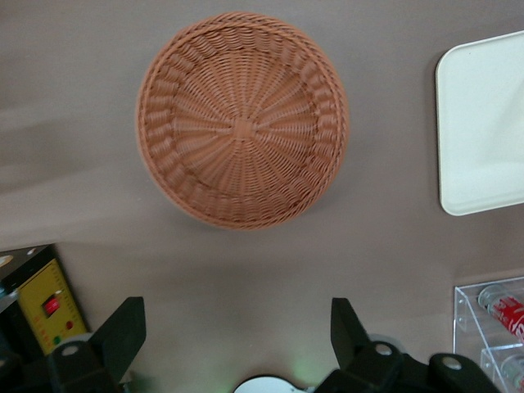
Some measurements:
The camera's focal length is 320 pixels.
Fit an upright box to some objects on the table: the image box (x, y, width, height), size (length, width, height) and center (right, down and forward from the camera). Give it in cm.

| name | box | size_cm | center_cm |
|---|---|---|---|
| round wicker basket | [137, 12, 212, 217] | [28.2, 28.2, 5.9] | [-2.6, -9.7, 46.4] |

